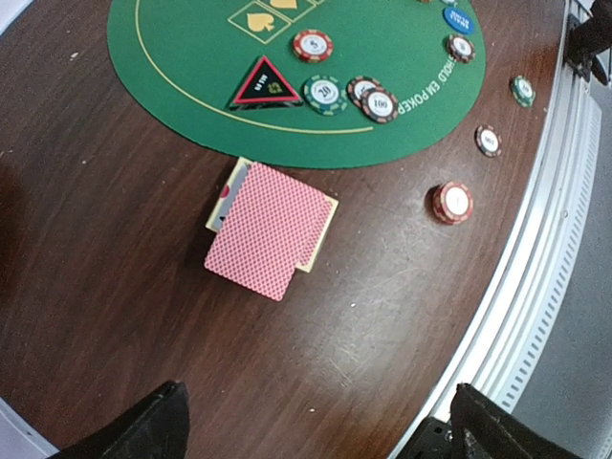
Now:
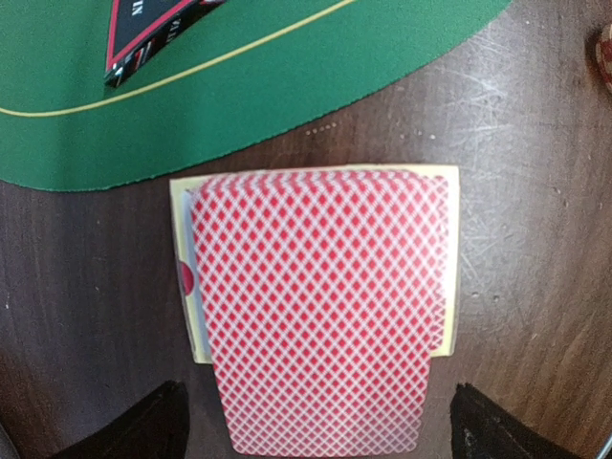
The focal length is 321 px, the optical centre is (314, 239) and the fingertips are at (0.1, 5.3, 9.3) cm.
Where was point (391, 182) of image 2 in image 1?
[314, 193]
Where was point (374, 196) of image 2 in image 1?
[306, 194]
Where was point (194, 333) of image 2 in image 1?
[214, 213]
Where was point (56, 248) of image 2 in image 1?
[152, 153]
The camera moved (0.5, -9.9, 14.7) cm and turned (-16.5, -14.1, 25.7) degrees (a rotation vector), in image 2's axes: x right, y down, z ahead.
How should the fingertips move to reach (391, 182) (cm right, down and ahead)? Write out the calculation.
Match in image 1: (314, 193)
Lens distortion: small
Corrected for the turn = (314, 193) rotated by (16.5, 14.1, -25.7) degrees = (351, 79)
Parallax in y = 79 - 182 = -103 px
Pixels from centre = 79 - 239 = -160 px
Depth = (focal length · move down - pixels from centre · move ahead) / parallax = (321 · (-9.9) - (-160) · 14.7) / (-103) = (-3177.9 - (-2352)) / (-103) = -825.9 / (-103) = 8.0 cm
Right of the camera = (x - centre x) · depth / focal length = (391 - 314) · 8.0 / 321 = 1.9 cm
Down from the camera = (y - centre y) · depth / focal length = (182 - 239) · 8.0 / 321 = -1.4 cm
Offset = (right, down, depth) - fingertips = (1.9, -1.4, 8.0) - (0.1, 5.3, 9.3) = (1.8, -6.7, -1.3) cm
Between the fingers? no
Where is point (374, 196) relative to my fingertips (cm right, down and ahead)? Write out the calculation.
Match in image 1: (306, 194)
Lens distortion: small
Corrected for the turn = (306, 194) rotated by (16.5, 14.1, -25.7) degrees = (344, 85)
Parallax in y = 85 - 196 = -111 px
Pixels from centre = 85 - 239 = -154 px
Depth = (focal length · move down - pixels from centre · move ahead) / parallax = (321 · (-9.9) - (-154) · 14.7) / (-111) = (-3177.9 - (-2263.8)) / (-111) = -914.1 / (-111) = 8.2 cm
Right of the camera = (x - centre x) · depth / focal length = (374 - 314) · 8.2 / 321 = 1.5 cm
Down from the camera = (y - centre y) · depth / focal length = (196 - 239) · 8.2 / 321 = -1.1 cm
Offset = (right, down, depth) - fingertips = (1.5, -1.1, 8.2) - (0.1, 5.3, 9.3) = (1.4, -6.4, -1.1) cm
Between the fingers? no
